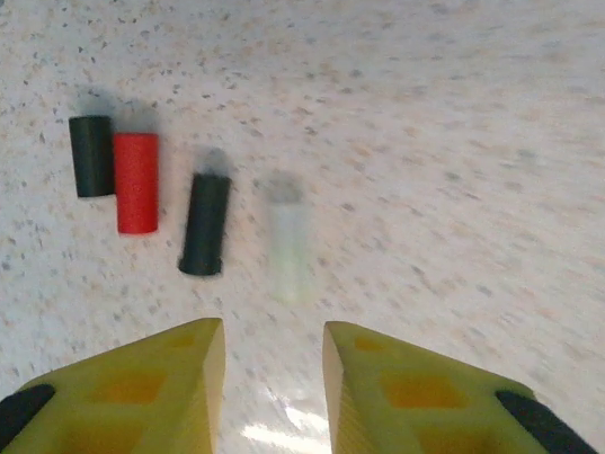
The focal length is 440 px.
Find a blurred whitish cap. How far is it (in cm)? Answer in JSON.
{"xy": [287, 251], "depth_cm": 17.1}
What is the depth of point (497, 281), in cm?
16.3
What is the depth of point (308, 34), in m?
0.162
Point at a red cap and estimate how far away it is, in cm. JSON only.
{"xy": [136, 183], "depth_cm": 16.1}
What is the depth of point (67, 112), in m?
0.176
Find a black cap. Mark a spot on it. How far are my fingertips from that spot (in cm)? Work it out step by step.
Where the fingertips would meet: at (272, 344), depth ≈ 9.3 cm
Black cap: at (89, 157), depth ≈ 16.3 cm
Ahead = object depth − fingertip depth = 16.3 − 9.3 = 7.0 cm
Right of the fingertips ≈ -6.7 cm
Down from the fingertips ≈ -4.4 cm
Total distance = √(ahead² + right² + down²) = √(7.0² + (-6.7)² + (-4.4)²) = 10.6 cm
